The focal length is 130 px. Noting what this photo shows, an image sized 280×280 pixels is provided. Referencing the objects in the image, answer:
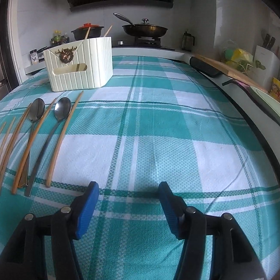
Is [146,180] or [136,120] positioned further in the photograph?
[136,120]

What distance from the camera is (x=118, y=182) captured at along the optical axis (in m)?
0.126

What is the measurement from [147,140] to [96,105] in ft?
0.417

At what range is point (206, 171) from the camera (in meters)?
0.141

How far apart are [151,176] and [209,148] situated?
3.74 inches

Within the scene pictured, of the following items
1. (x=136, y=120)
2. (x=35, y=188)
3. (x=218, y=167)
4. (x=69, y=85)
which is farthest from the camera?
(x=69, y=85)

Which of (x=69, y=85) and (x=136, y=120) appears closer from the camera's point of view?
(x=136, y=120)

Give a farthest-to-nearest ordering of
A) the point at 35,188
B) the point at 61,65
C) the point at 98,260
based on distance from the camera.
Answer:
1. the point at 61,65
2. the point at 35,188
3. the point at 98,260

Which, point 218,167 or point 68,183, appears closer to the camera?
point 68,183

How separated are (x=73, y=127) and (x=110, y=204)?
134mm

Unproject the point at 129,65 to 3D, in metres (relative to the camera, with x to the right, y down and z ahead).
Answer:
(-0.037, -0.301, 0.473)

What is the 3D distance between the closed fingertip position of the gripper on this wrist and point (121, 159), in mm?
32

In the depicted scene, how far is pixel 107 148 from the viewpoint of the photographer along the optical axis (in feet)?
0.516

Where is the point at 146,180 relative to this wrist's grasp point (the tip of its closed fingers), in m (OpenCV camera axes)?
(0.018, -0.005, 0.004)

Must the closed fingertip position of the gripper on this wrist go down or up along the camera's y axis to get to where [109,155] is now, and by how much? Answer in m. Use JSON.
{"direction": "up", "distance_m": 0.028}

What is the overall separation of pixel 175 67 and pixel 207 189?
52.2cm

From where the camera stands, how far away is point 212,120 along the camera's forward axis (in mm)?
220

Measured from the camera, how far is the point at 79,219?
60 mm

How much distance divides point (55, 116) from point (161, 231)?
0.231 m

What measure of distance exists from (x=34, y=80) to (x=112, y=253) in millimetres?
693

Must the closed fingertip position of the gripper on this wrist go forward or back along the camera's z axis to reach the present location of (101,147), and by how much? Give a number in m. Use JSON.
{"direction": "forward", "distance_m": 0.032}

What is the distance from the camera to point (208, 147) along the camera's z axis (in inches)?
6.66

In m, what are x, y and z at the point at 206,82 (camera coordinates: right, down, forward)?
(0.235, -0.202, 0.391)

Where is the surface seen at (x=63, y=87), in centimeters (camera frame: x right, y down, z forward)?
(-19.3, -14.0, 28.3)

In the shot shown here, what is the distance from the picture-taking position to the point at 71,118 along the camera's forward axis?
20.1cm

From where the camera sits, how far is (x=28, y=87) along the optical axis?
1.185ft

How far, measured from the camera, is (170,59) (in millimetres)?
632
